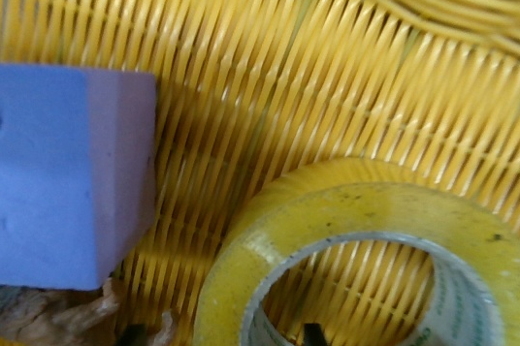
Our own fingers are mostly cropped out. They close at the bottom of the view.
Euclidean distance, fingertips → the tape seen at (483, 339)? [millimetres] 98 mm
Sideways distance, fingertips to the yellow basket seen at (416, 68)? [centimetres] 7.1 cm to the right
